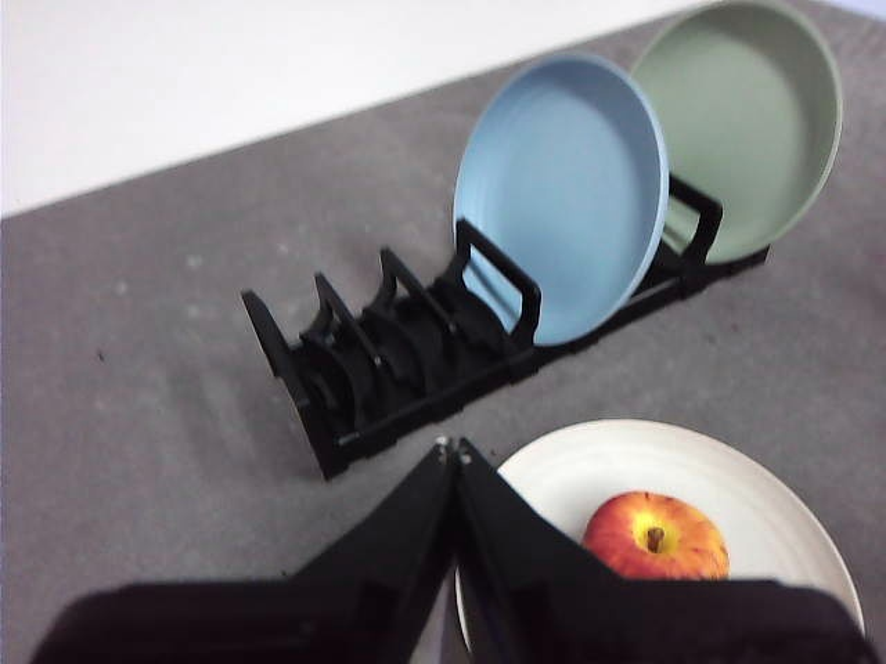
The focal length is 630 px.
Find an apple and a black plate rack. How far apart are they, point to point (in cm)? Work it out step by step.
Apple: pixel (644, 533), depth ≈ 30.8 cm
Black plate rack: pixel (382, 372), depth ≈ 39.4 cm
Offset across the image ≈ 15.6 cm
Depth offset = 39.4 − 30.8 = 8.6 cm
Straight-line distance = √(offset across the image² + depth offset²) = √(15.6² + 8.6²) = 17.8 cm
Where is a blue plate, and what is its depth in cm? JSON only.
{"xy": [561, 183], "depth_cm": 45.9}
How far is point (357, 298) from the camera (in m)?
0.536
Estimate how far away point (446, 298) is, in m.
0.500
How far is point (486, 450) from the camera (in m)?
0.419
